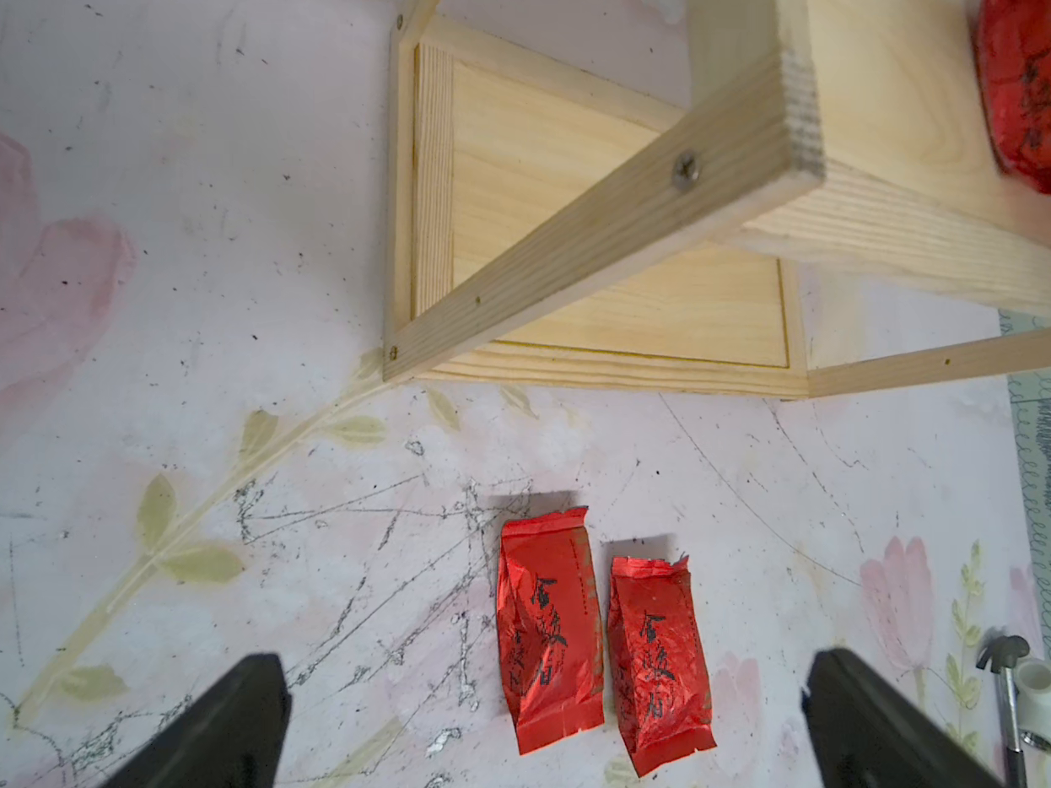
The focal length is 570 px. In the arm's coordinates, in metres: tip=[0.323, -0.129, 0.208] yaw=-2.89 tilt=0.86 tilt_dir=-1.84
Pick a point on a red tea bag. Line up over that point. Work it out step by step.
Red tea bag: pixel (661, 673)
Where the gripper would land: (335, 582)
Offset right in the picture ~ 0.165 m
Offset up in the picture ~ -0.050 m
Picture right, in the arm's axes = (cos(yaw), sin(yaw)) = (cos(-2.89), sin(-2.89)) = (-0.969, -0.249)
Picture up, in the arm's axes = (-sin(yaw), cos(yaw)) = (0.249, -0.969)
Move = offset right * picture right + offset up * picture up = 0.165 * (-0.969, -0.249) + (-0.050) * (0.249, -0.969) = (-0.172, 0.007) m
Goal = tip + move = (0.323, -0.129) + (-0.172, 0.007) = (0.151, -0.122) m
Distance to move = sqrt((-0.172)**2 + 0.007**2) = 0.172 m
Lined up to begin with (within 0.02 m)? 0.172 >= 0.02, so no
